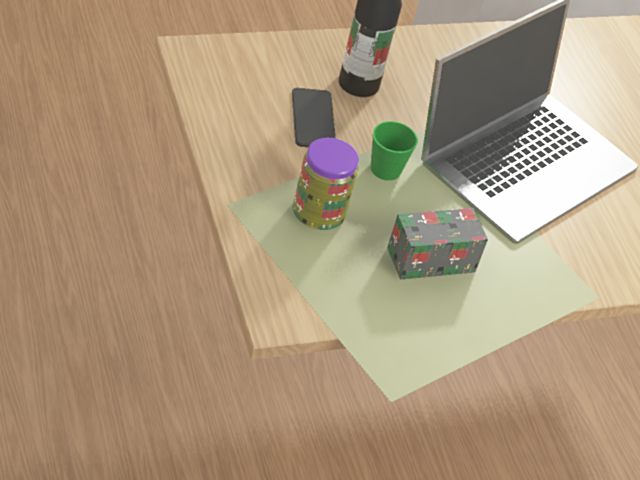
the box near <436, 243> distance from viewpoint ... 216 centimetres
the cup near <391, 149> camera distance ... 238 centimetres
viewer distance to the phone near <312, 115> ... 242 centimetres
depth of the laptop near <515, 130> ... 248 centimetres
depth separation the spot at pixel <210, 150> to the spot at pixel <31, 312> ... 52 centimetres
the spot at pixel <451, 436> distance from viewpoint ... 283 centimetres
distance camera to the spot at pixel <352, 302> ... 216 centimetres
depth of the spot at pixel <411, 376> ... 208 centimetres
